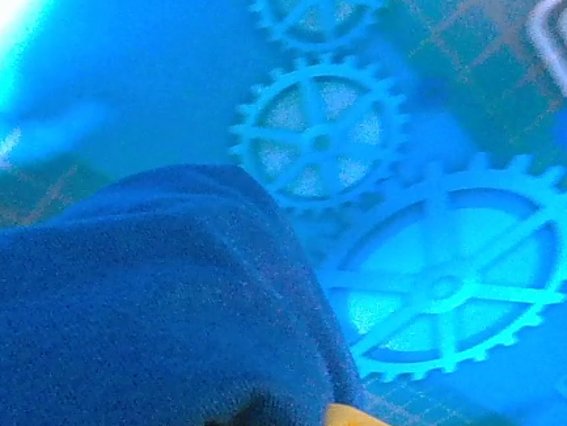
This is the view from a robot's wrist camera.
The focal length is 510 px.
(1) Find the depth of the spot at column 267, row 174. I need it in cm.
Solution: 36.8
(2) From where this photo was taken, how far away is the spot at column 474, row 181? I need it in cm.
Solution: 39.8
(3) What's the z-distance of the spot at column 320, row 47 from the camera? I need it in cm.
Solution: 31.7
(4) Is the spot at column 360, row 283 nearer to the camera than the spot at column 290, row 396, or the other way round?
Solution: spot at column 290, row 396
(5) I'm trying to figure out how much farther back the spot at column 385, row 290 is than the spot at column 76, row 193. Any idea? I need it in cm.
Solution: 10.7
